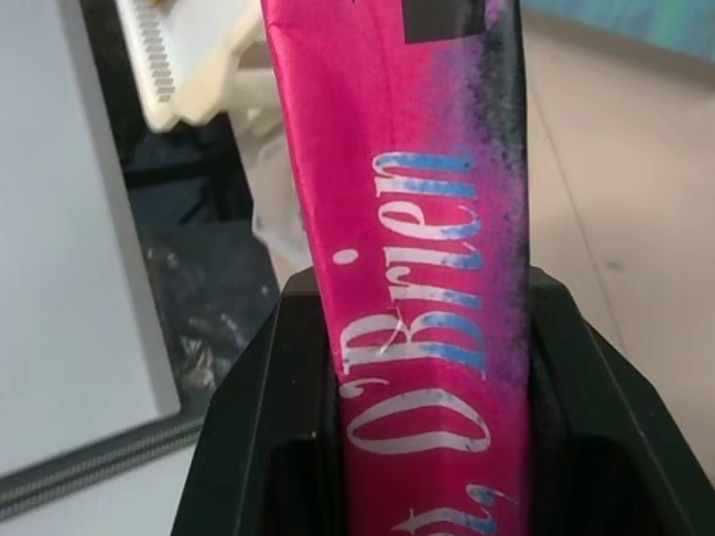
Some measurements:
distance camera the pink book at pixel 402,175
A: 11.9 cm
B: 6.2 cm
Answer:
B: 6.2 cm
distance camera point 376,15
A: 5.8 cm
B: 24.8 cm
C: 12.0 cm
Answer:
A: 5.8 cm
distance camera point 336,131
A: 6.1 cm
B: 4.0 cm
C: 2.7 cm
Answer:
A: 6.1 cm
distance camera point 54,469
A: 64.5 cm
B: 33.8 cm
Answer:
A: 64.5 cm
